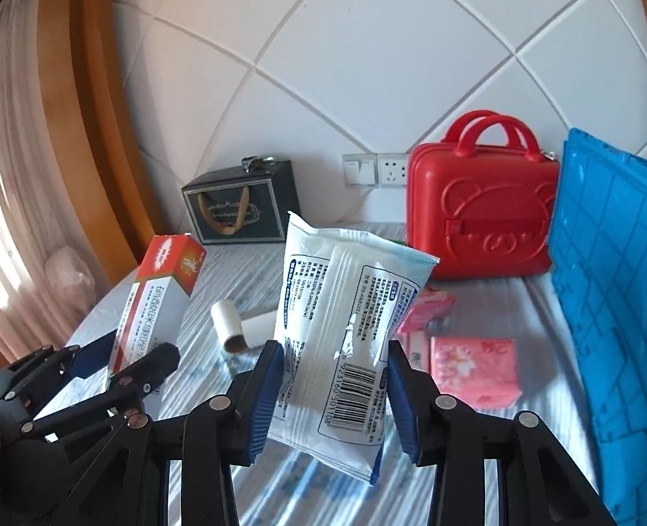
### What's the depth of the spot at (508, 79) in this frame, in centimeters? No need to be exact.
42 centimeters

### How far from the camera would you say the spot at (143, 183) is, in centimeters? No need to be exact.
74 centimeters

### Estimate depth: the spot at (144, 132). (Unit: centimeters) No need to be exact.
71 centimeters

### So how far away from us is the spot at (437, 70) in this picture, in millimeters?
468 millimeters

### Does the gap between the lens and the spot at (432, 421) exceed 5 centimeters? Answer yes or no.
yes

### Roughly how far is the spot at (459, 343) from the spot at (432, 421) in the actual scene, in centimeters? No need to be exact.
30 centimeters

